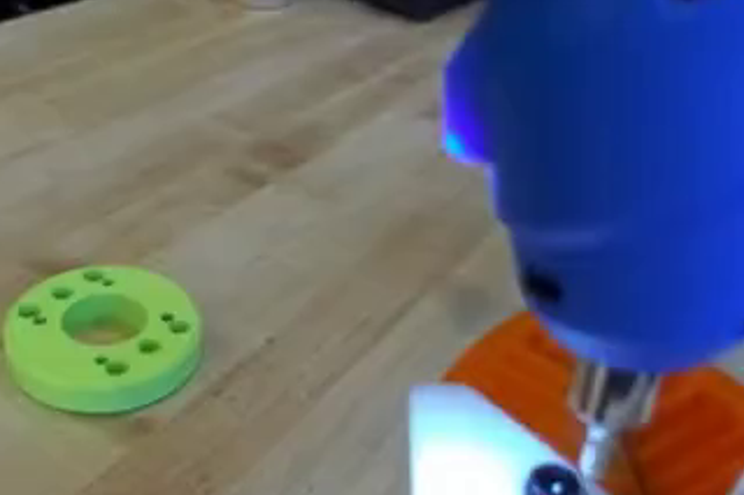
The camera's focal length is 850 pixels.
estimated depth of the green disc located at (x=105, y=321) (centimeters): 40.3
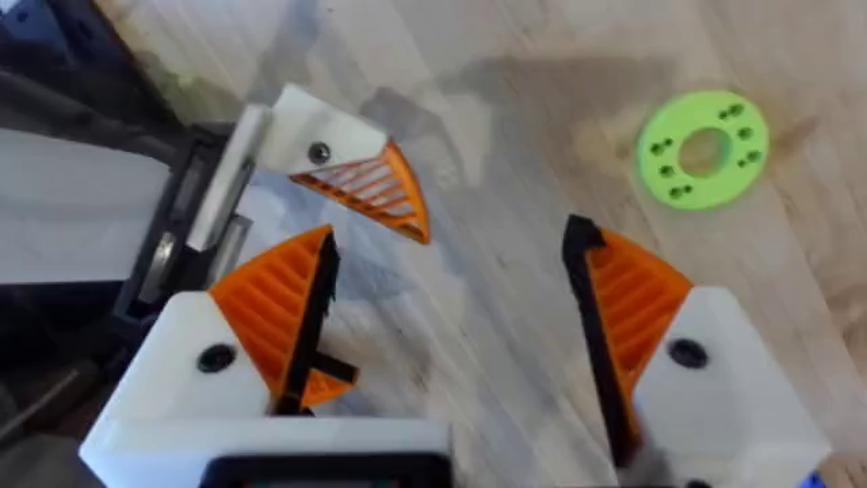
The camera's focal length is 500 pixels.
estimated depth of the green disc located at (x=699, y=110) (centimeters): 34.9
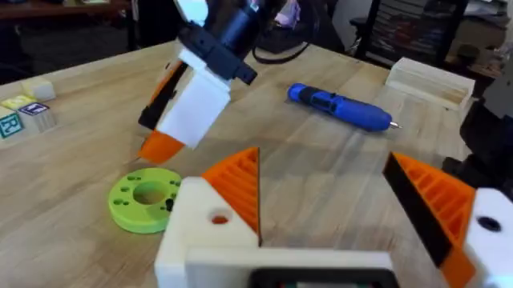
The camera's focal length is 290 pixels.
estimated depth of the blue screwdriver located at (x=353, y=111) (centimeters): 54.7
